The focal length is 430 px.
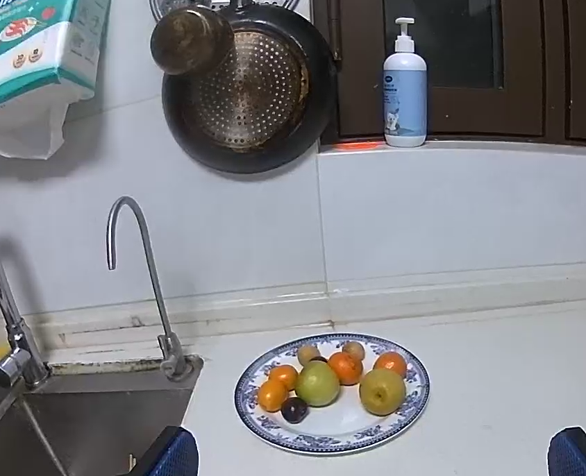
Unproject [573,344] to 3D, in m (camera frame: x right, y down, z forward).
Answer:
(0.378, 0.135, 0.473)

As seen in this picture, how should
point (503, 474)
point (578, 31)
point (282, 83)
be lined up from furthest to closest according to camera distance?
point (578, 31)
point (282, 83)
point (503, 474)

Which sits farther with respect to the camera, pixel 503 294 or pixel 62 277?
pixel 62 277

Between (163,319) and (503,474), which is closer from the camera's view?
(503,474)

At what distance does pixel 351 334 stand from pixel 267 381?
0.506 feet

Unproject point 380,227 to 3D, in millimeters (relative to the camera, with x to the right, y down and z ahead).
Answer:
(123, -15, 592)

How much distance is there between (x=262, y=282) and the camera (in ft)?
2.053

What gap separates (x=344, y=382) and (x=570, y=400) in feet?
0.859

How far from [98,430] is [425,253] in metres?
0.567

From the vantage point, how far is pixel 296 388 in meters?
0.431

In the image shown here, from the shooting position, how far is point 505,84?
22.95 inches

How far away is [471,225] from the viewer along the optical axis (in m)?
0.583

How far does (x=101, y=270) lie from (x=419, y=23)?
613 millimetres

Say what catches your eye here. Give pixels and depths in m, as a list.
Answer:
- bare white table (517, 463): 0.309 m
- blue-patterned plate (337, 440): 0.372 m

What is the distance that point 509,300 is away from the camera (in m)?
0.595

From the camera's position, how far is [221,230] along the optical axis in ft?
1.985

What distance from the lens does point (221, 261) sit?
0.618m

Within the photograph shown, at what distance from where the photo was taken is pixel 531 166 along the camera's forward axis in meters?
0.550
